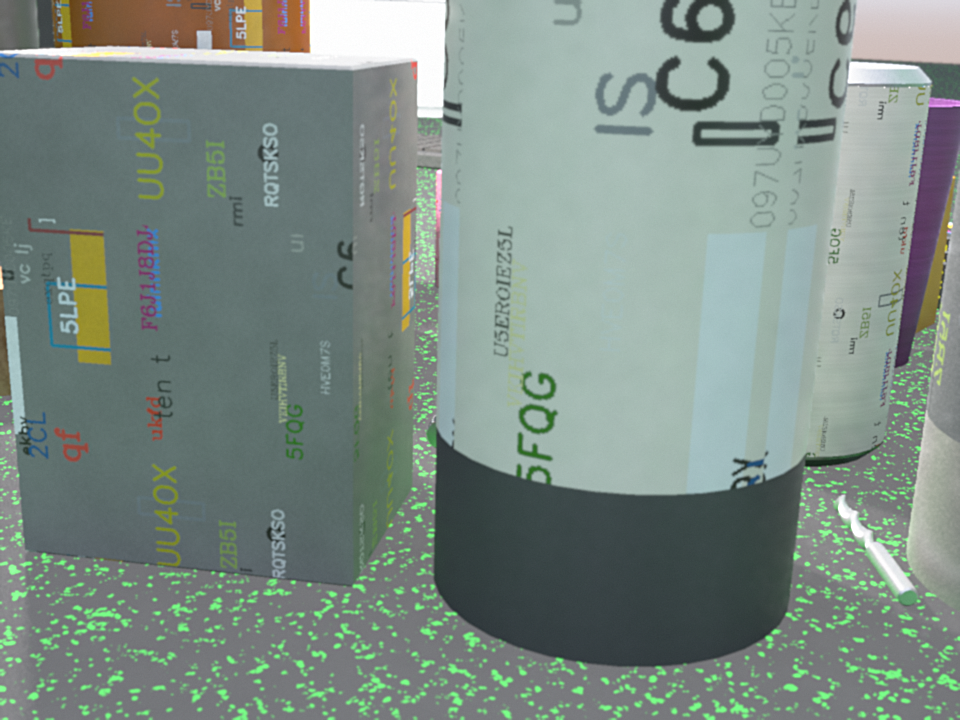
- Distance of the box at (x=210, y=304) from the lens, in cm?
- 27.2 centimetres
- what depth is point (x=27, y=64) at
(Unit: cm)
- 26.4 centimetres
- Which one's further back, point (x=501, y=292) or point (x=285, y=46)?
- point (x=285, y=46)
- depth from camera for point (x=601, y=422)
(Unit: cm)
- 24.0 centimetres
